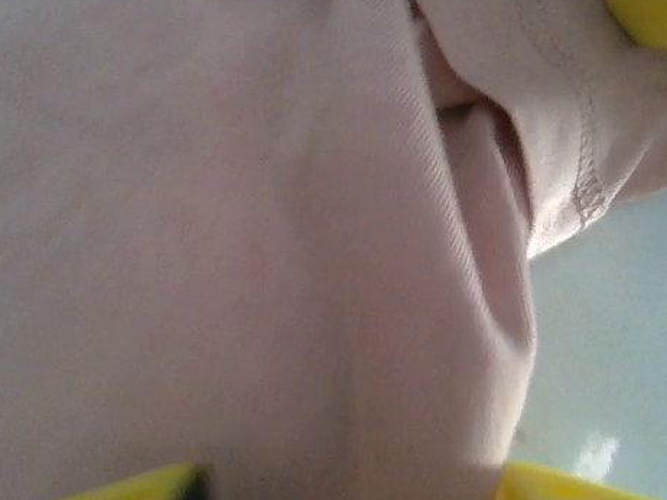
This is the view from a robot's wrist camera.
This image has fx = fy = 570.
1. how far away is the t-shirt at pixel <166, 224> from the camera in this shot
About 119mm.
2. Estimate, in the real 3D scene, the distance from the t-shirt at pixel <166, 224> to pixel <425, 457>.
Around 69mm.
3. Pixel <425, 457> is how far from the camera?
The depth is 95mm.
4. Could you work out the distance between pixel <165, 191> and pixel <530, 33>?
That's roughly 85mm.
